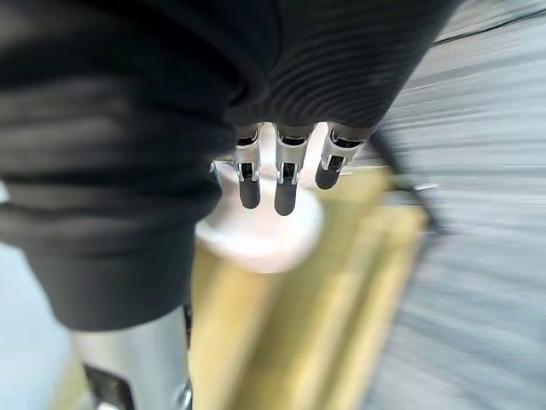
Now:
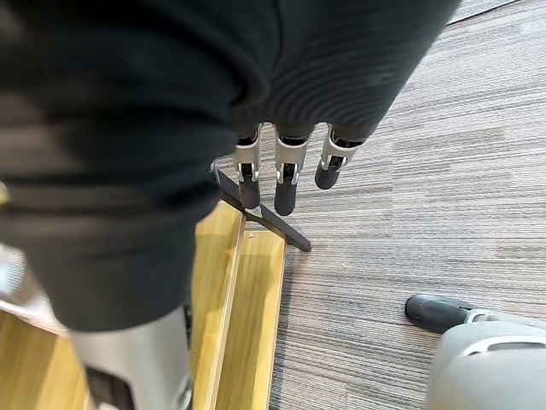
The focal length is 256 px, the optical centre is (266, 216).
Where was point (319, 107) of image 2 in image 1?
on the gripper
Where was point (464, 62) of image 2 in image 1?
out of view
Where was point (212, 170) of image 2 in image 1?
on the gripper
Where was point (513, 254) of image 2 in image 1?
out of view
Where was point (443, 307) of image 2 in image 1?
out of view
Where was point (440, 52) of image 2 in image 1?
out of view
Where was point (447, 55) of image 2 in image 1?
out of view
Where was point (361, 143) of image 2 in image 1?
on the gripper
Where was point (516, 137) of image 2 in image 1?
out of view
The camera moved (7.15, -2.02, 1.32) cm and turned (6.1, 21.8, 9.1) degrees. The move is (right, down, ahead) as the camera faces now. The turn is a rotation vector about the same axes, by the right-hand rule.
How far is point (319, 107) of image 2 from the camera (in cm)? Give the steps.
Match in image 1: it moves with the camera, so can't triangulate
Depth by eye: about 7.0 cm
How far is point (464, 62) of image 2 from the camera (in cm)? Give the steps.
Match in image 1: out of view, so can't triangulate
Depth by eye: about 58.9 cm
